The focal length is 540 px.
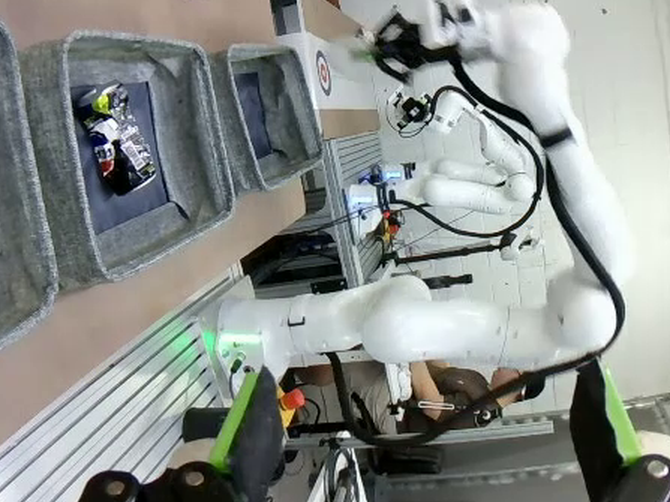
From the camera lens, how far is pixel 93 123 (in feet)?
1.67

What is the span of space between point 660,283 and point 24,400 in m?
3.91

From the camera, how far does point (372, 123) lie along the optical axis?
2801 mm

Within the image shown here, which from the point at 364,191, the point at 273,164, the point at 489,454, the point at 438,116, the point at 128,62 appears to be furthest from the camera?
the point at 489,454

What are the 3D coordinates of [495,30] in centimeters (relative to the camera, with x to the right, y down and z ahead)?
(24.2, -34.1, 76.6)

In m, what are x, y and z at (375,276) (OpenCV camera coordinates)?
(0.175, 0.111, 2.358)

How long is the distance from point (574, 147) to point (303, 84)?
512mm

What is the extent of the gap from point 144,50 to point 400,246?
7.991 feet

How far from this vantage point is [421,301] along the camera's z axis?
903mm

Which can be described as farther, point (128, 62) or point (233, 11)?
point (233, 11)

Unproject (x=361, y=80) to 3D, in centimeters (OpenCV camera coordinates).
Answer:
(12.6, -86.7, 267.2)

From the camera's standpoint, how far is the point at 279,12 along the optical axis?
73.76 inches

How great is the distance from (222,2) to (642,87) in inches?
128.94

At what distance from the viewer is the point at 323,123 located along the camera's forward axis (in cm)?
194.5

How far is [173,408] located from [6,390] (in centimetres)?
48.3

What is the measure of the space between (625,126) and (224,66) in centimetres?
332.2

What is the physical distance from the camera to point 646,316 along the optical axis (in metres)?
3.44

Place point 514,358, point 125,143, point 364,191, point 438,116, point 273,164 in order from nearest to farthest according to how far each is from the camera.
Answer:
1. point 125,143
2. point 514,358
3. point 273,164
4. point 438,116
5. point 364,191

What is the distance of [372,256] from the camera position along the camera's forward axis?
91.82 inches

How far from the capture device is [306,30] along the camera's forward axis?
1.86 metres

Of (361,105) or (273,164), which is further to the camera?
(361,105)

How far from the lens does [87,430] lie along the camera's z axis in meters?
0.65

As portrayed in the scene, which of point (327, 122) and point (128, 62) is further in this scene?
point (327, 122)
